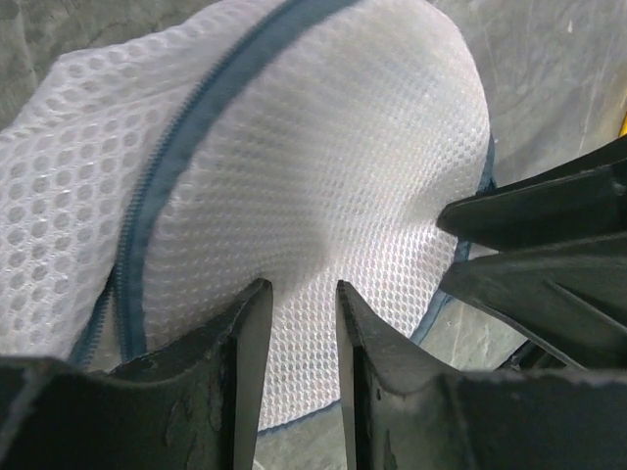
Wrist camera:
Let me know the depth of pixel (606, 76). In centimetres, please. Leave out the unit.
Answer:
27.0
What's the distance from my viewpoint to pixel (265, 224), in centimetres? Leave out the unit.
Answer:
13.0
Roughly how far is pixel (606, 76) from pixel (265, 224) in the actual scene, in centimetres? Leave out the unit.
Answer:
26.8
